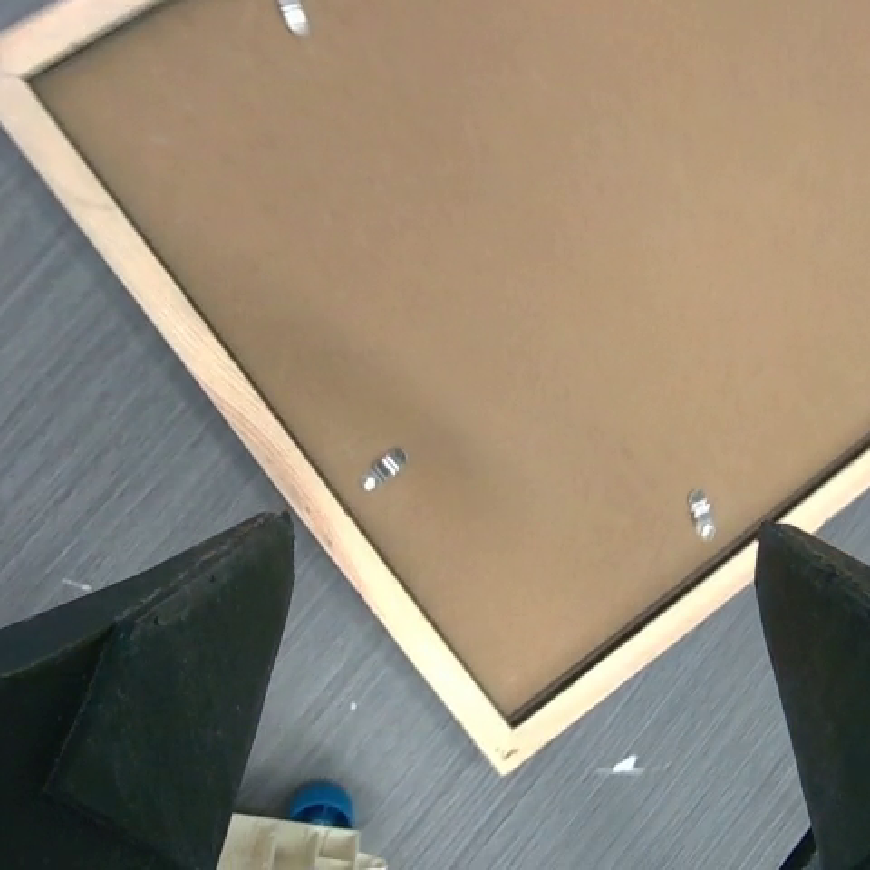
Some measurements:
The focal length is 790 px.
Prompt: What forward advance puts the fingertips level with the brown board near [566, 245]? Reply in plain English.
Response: Only counting the approach direction, the brown board near [566, 245] is forward of the fingertip plane by 0.191 m.

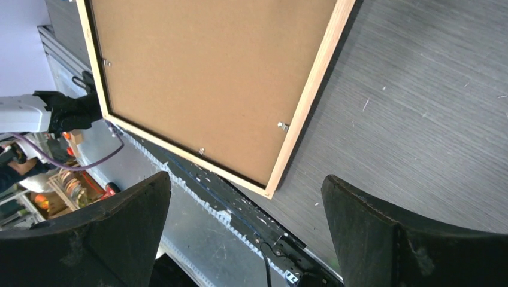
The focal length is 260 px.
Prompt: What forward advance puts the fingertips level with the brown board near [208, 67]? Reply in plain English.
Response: Only counting the approach direction, the brown board near [208, 67] is forward of the fingertip plane by 0.233 m.

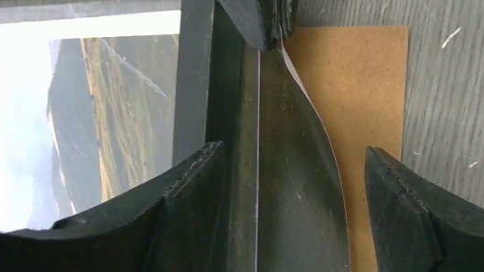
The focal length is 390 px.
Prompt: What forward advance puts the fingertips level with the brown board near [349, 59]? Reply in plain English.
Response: Only counting the approach direction, the brown board near [349, 59] is forward of the fingertip plane by 0.040 m.

